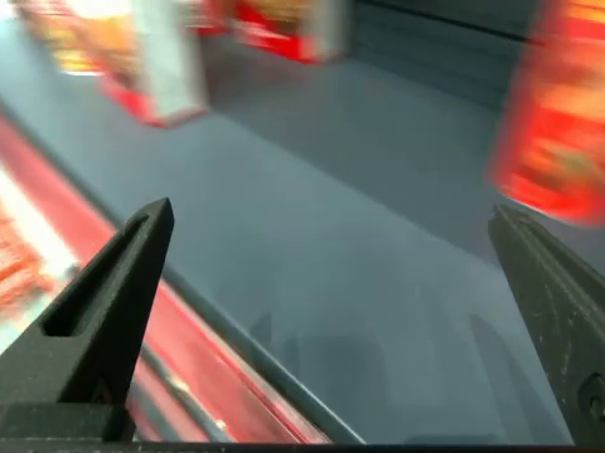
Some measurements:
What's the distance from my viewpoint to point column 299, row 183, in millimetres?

266 mm

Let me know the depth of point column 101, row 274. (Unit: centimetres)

9 cm

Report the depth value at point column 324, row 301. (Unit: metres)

0.20 m

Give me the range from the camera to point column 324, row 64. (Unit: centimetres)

40 cm

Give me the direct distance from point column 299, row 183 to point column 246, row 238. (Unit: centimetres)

6 cm

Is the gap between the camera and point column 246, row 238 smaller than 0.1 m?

no

